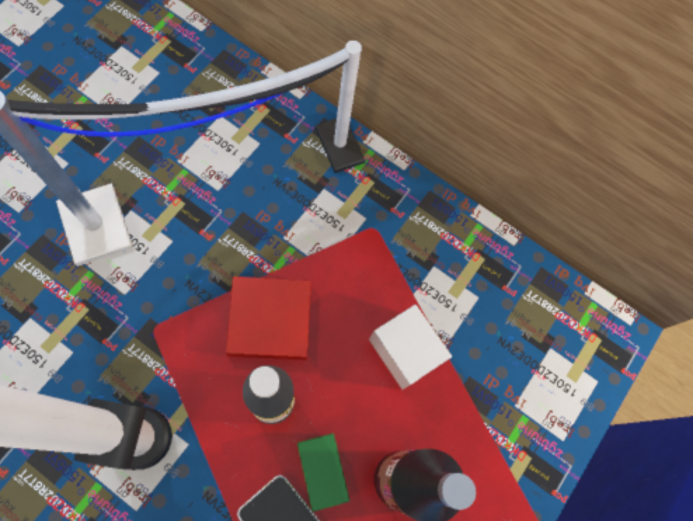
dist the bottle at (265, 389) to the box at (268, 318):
24 centimeters
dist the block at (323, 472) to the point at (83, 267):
45 centimeters
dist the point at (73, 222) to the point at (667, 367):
154 centimeters
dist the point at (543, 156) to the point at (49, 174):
62 centimeters
